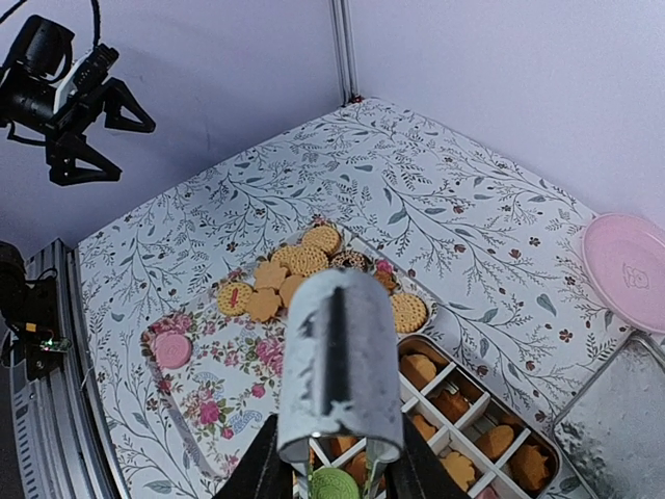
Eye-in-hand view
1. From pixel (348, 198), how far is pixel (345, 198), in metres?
0.005 m.
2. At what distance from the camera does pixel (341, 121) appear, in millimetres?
698 mm.
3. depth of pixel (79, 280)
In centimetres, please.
47.7 cm.
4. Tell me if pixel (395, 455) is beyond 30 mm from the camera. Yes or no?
Yes.
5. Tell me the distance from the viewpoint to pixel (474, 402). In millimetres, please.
279 mm.
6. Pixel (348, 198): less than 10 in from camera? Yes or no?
No.
